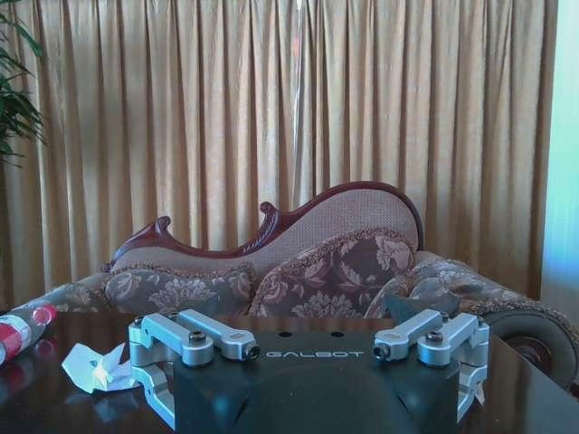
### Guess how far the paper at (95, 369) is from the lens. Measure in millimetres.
about 444 mm

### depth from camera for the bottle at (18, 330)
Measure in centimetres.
about 52.5 cm

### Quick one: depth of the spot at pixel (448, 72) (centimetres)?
about 231.5 cm

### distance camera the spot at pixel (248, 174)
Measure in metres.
about 2.391 m

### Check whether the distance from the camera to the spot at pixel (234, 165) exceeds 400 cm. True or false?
false

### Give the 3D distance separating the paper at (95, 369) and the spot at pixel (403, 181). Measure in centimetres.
about 227.0 cm

